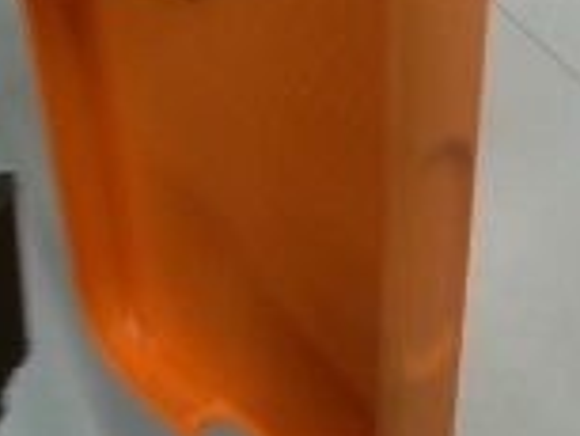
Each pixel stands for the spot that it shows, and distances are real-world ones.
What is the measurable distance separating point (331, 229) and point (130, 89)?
42 mm

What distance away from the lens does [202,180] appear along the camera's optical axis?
116 millimetres

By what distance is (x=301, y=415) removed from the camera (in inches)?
4.71

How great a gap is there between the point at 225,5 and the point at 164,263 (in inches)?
2.07

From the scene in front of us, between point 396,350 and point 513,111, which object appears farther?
point 513,111

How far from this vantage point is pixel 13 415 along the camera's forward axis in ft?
0.749

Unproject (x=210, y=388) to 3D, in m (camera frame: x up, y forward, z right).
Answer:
(-0.028, 0.139, -0.014)

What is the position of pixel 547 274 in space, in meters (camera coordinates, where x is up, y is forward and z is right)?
(-0.014, 0.214, 0.065)

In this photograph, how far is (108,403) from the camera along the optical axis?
0.736 ft

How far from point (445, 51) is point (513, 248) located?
0.161 m

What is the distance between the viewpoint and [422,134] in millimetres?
70

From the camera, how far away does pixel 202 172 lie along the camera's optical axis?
0.115 m

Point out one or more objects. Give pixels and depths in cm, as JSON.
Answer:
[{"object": "case", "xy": [271, 168], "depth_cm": 10.3}]

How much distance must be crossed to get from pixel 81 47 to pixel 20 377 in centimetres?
14.0

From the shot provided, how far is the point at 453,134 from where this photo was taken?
0.072m

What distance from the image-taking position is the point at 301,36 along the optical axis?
89 mm

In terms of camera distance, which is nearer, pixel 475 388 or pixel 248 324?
pixel 248 324
